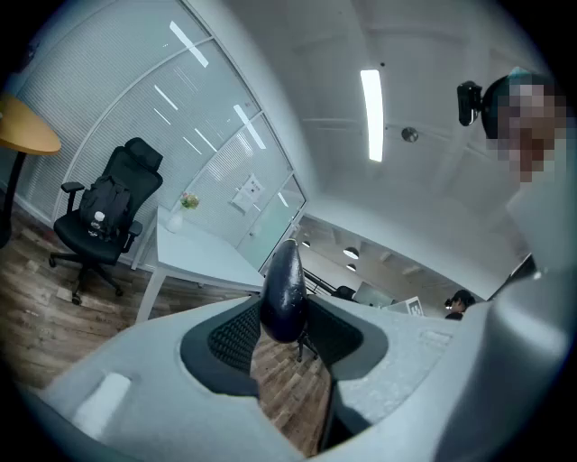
Work out how far pixel [262, 159] is from the camera's viewpoint. Answer: 1.80 m
depth check: pixel [354, 200] vs pixel [219, 248], which is farther Answer: Pixel [354, 200]
Measure the straight-line distance from pixel [334, 255] to pixel [354, 200]. Answer: 3.73 m
What's the front-to-back distance from pixel [312, 124] to pixel [334, 255], relative to the camera? Answer: 3.76 m
Estimate the true distance between pixel [262, 159] and pixel [319, 136]. Answer: 1.53 m
What is the true 3D distance from pixel [219, 248] to pixel [312, 124]? Answer: 2.62 m
Tell me how far into the scene pixel [341, 204] sits, measured from the camera. Answer: 2.85 m
